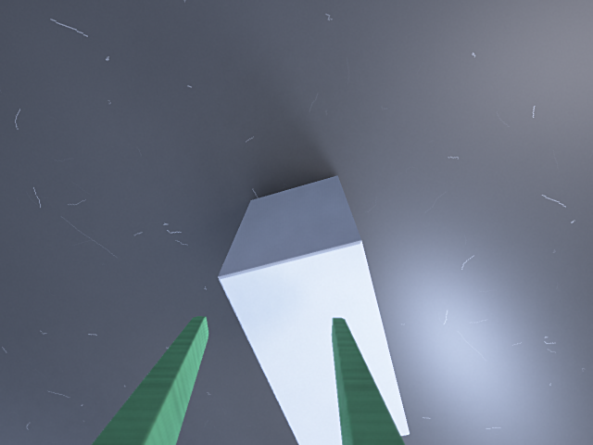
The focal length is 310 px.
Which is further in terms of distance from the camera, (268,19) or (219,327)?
(219,327)

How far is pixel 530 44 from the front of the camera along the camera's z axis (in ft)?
0.528

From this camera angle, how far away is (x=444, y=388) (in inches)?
10.46

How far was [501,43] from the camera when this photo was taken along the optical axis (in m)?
0.161

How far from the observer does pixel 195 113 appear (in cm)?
17.8

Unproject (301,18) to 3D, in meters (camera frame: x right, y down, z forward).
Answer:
(0.003, -0.103, 0.158)

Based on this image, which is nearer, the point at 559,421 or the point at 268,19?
the point at 268,19

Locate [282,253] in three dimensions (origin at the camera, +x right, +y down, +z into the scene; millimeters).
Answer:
(-6, 12, 122)

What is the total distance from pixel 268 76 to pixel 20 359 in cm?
30.1

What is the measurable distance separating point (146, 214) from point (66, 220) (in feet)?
0.179

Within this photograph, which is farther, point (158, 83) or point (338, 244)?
point (158, 83)

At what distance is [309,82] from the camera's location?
17.0 cm

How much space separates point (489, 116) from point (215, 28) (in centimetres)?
15.5

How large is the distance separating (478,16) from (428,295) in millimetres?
170

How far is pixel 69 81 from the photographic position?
0.172m

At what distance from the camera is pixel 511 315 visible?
23.3 centimetres

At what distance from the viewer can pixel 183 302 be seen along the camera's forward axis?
0.765 feet
